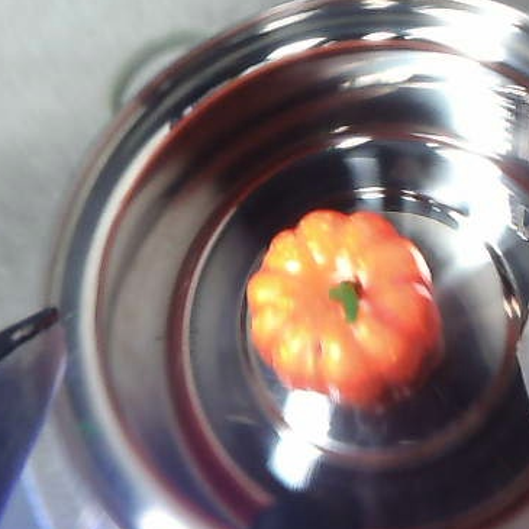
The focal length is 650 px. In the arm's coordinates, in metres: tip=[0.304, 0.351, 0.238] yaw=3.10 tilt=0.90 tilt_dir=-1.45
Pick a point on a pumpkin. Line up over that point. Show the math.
Pumpkin: pixel (344, 307)
Going straight down, the gripper lands at: (372, 458)
Offset right in the picture ≈ -0.001 m
Offset up in the picture ≈ 0.042 m
Picture right, in the arm's axes = (cos(yaw), sin(yaw)) = (cos(3.10), sin(3.10)) = (-0.999, 0.042)
Picture up, in the arm's axes = (-sin(yaw), cos(yaw)) = (-0.042, -0.999)
Move = offset right * picture right + offset up * picture up = -0.001 * (-0.999, 0.042) + 0.042 * (-0.042, -0.999) = (-0.001, -0.042) m
Goal = tip + move = (0.304, 0.351) + (-0.001, -0.042) = (0.303, 0.309) m
Distance to move = sqrt((-0.001)^2 + (-0.042)^2) = 0.042 m
Already lined up (within 0.02 m)? 0.042 >= 0.02, so no
